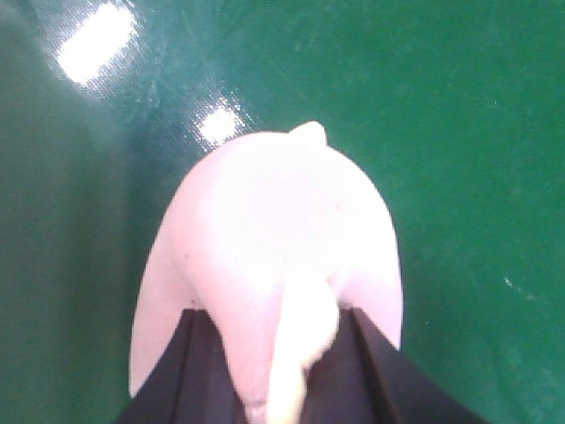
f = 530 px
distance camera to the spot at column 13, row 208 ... 19.0 cm.
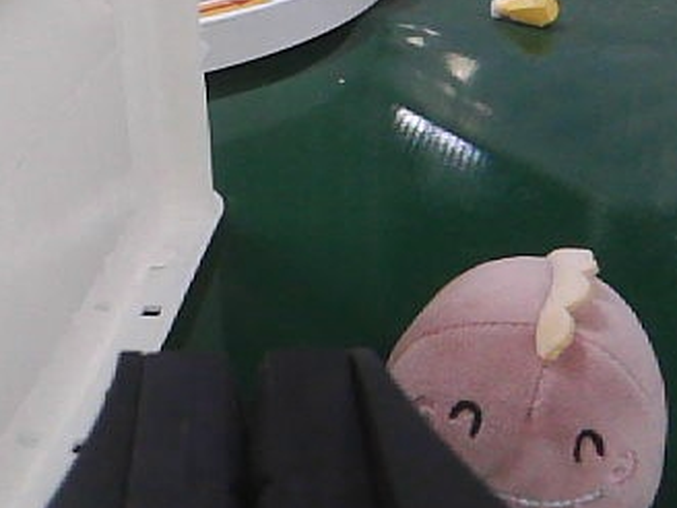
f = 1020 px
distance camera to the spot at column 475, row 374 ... 29.1 cm.
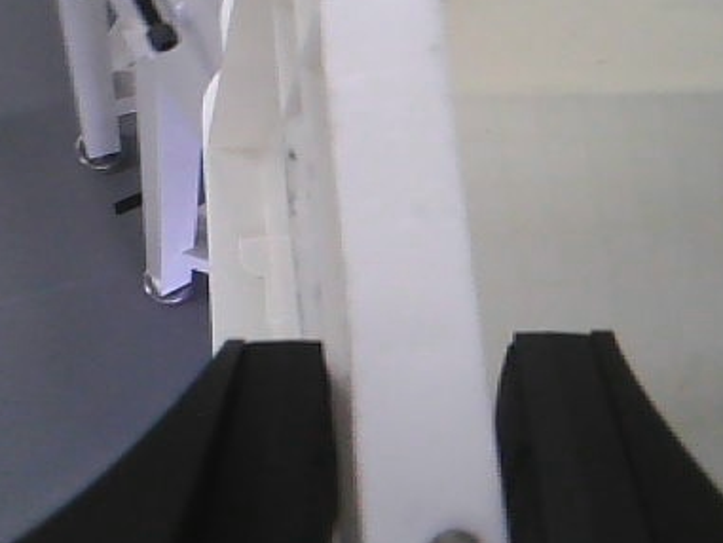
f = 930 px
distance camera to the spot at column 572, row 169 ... 34.2 cm.
